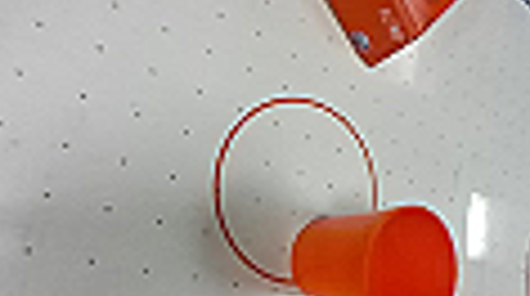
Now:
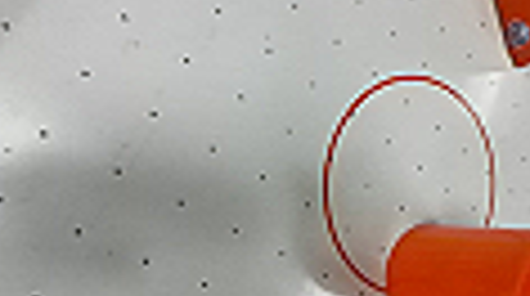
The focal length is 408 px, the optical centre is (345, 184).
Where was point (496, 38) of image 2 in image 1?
[346, 47]
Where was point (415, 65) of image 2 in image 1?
[277, 90]
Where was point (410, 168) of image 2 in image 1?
[292, 176]
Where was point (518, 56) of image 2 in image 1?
[369, 57]
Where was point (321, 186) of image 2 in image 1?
[214, 213]
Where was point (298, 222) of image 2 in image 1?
[202, 248]
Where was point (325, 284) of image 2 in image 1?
[237, 292]
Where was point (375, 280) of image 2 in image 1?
[282, 276]
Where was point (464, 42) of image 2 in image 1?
[317, 59]
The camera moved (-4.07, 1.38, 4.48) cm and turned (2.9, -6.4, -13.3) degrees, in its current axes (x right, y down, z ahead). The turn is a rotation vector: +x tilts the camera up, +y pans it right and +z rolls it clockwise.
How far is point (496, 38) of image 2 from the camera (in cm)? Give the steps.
In image 1: (346, 47)
Lens distortion: small
Without the rotation = (346, 47) rotated by (-2.9, 6.4, 13.3) degrees = (420, 77)
Disparity in x = 420 - 496 = -76 px
Pixels from centre = 420 - 345 = 75 px
Depth = (focal length × move right - pixels from centre × move ahead) / disparity = (408 × (-4.07) - 75 × 4.48) / (-76) = (-1660.56 - 336) / (-76) = -1996.56 / (-76) = 26.3 cm
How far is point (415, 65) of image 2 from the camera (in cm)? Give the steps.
In image 1: (277, 90)
Lens distortion: small
Without the rotation = (277, 90) rotated by (-2.9, 6.4, 13.3) degrees = (344, 105)
Disparity in x = 344 - 415 = -71 px
Pixels from centre = 344 - 345 = -1 px
Depth = (focal length × move right - pixels from centre × move ahead) / disparity = (408 × (-4.07) - (-1) × 4.48) / (-71) = (-1660.56 - (-4.48)) / (-71) = -1656.08 / (-71) = 23.3 cm
